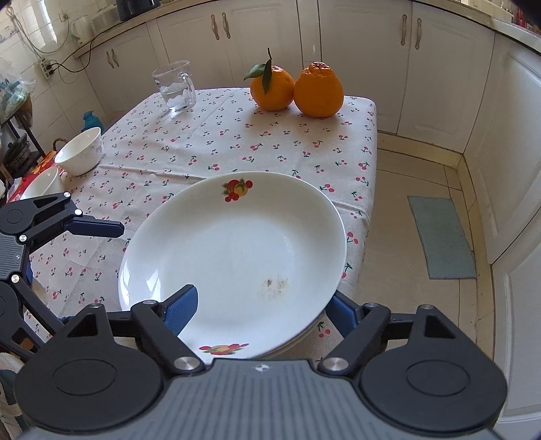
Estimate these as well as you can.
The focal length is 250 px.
(1) Estimate the camera's range to pixel (408, 87). [centimetres] Just the number.
Solution: 81.1
(2) Between pixel (188, 31) and pixel (322, 327), what's closest to the camera?
Solution: pixel (322, 327)
(3) distance from camera to pixel (91, 284)? [centimetres] Just the number.
Solution: 23.7
